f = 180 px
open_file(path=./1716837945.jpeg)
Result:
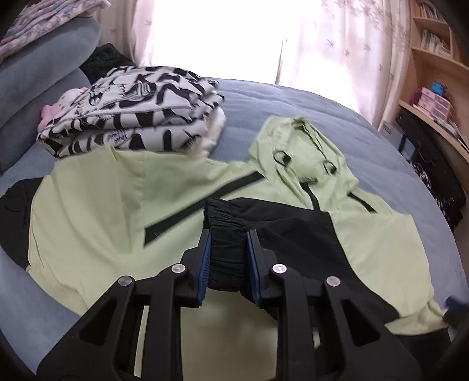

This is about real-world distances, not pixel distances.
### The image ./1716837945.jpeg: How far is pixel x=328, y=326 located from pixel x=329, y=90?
1.645 m

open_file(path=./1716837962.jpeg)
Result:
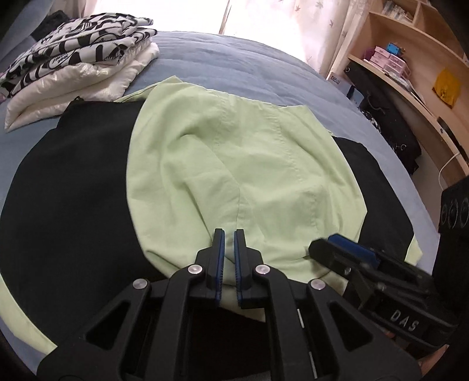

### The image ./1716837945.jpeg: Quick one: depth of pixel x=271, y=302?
0.065 m

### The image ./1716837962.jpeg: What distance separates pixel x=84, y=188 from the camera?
0.130 m

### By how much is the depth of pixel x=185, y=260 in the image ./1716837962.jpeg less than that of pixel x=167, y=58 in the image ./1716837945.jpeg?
1.098 m

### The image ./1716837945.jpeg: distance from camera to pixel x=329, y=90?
1.198 m

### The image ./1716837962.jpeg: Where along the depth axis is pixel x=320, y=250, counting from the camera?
0.134 m

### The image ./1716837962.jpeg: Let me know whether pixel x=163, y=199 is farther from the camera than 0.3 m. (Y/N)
N

